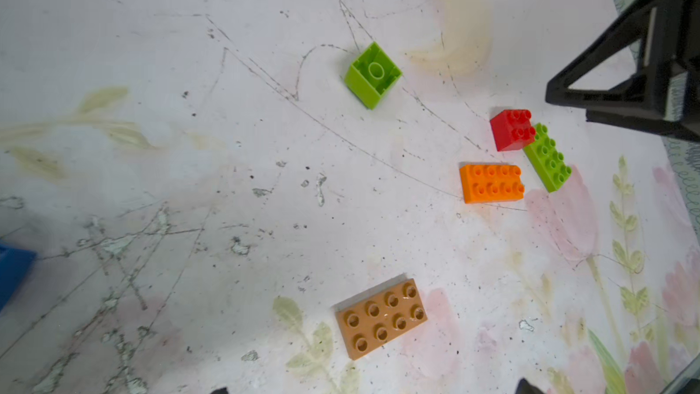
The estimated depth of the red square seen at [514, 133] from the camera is 28 centimetres.
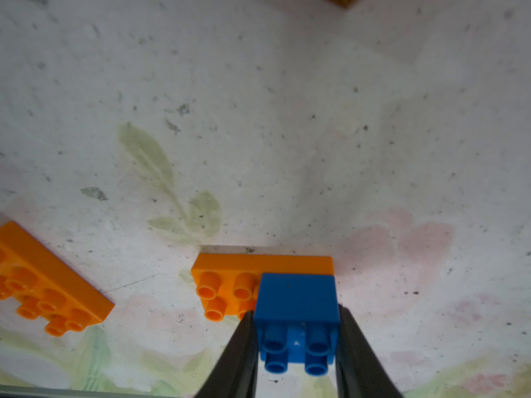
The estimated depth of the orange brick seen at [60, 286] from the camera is 11 centimetres.
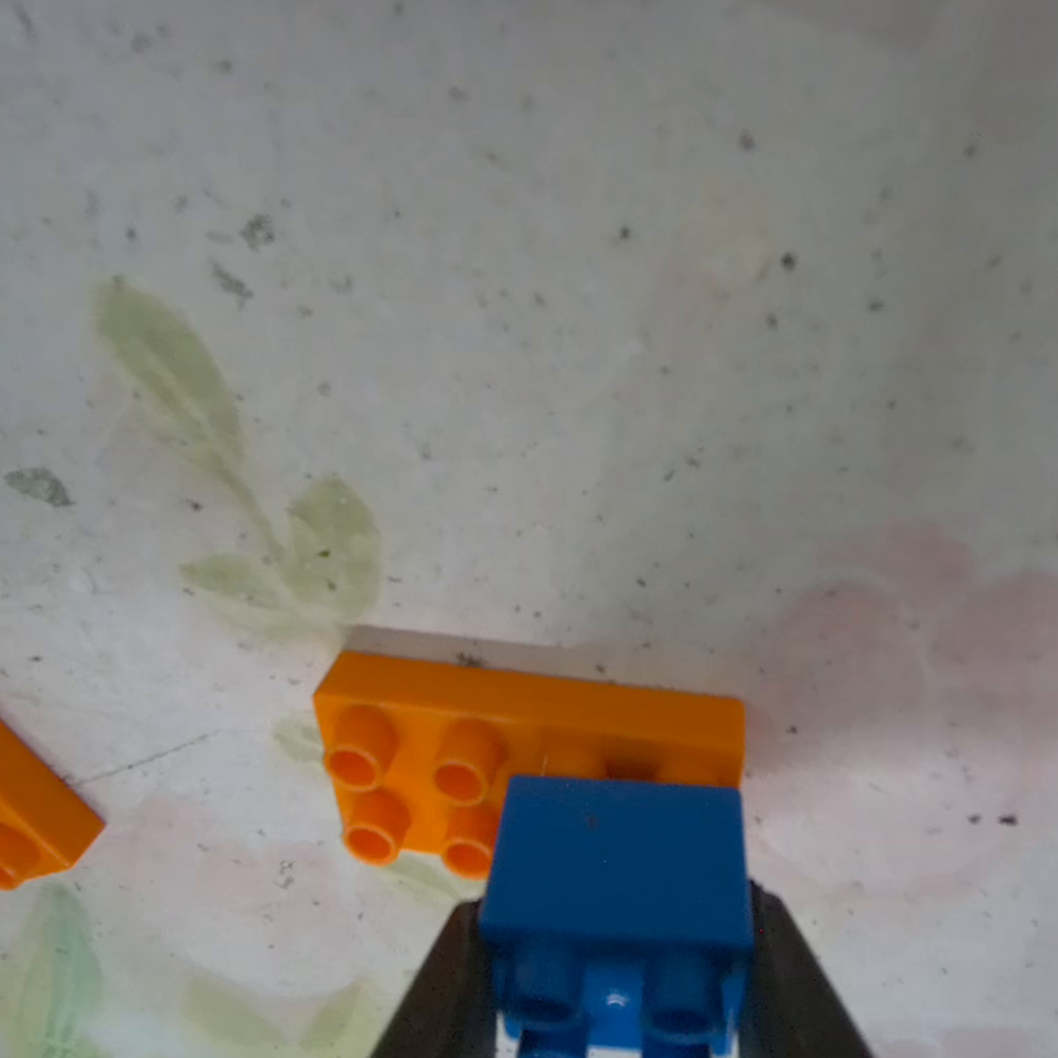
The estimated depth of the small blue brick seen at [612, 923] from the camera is 8 centimetres.
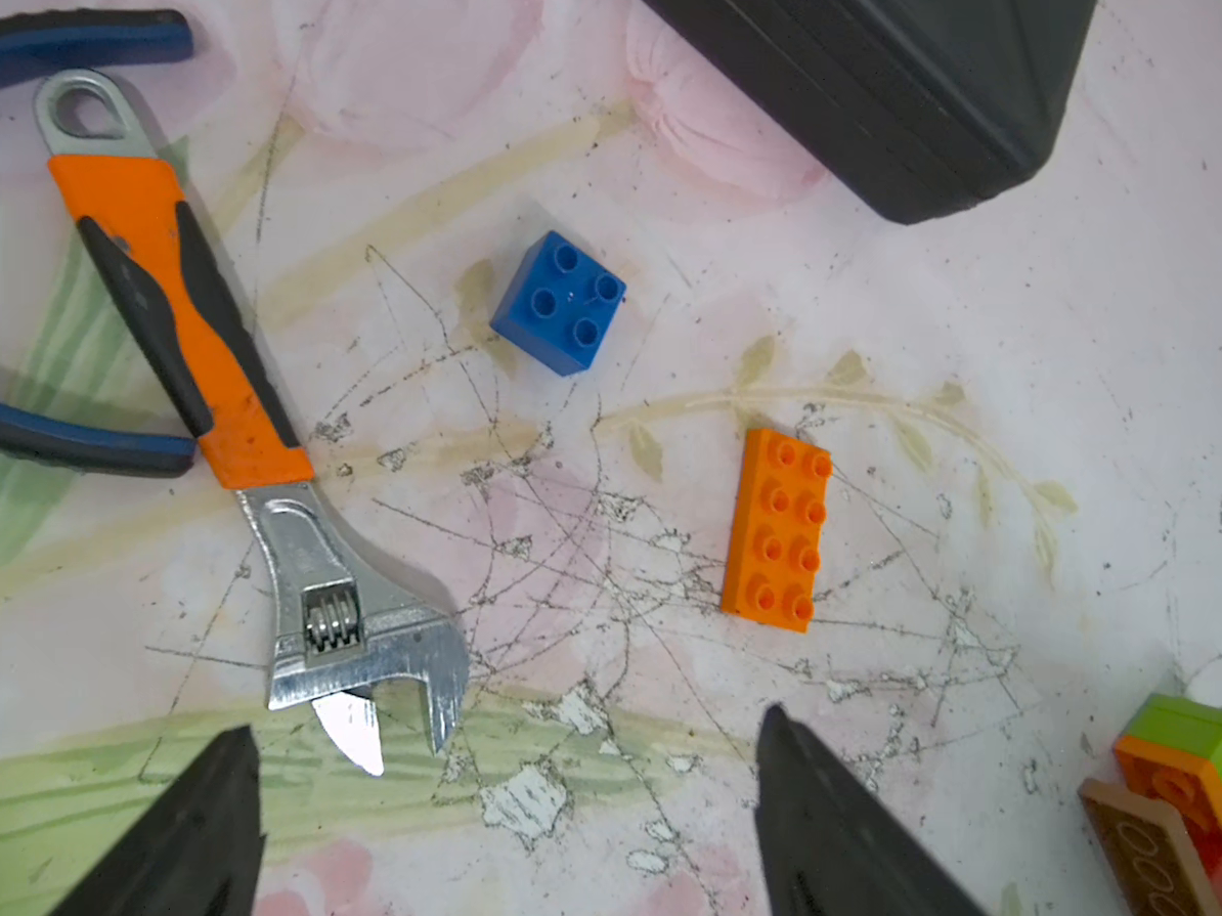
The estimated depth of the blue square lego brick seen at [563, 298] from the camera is 22 centimetres.
